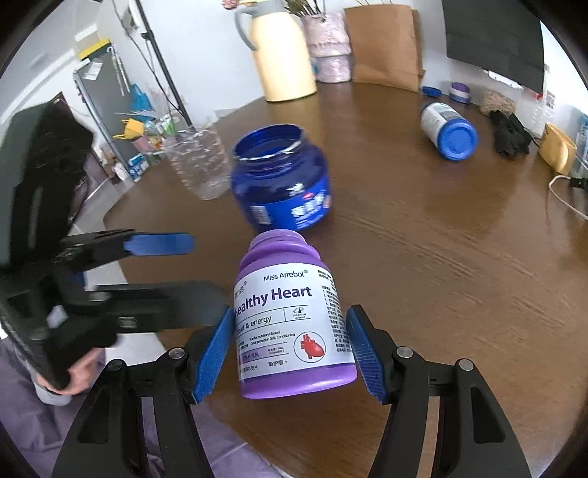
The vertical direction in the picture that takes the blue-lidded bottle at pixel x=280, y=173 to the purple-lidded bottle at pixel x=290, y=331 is down.
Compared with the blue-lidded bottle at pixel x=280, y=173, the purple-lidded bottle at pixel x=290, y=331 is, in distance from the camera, closer.
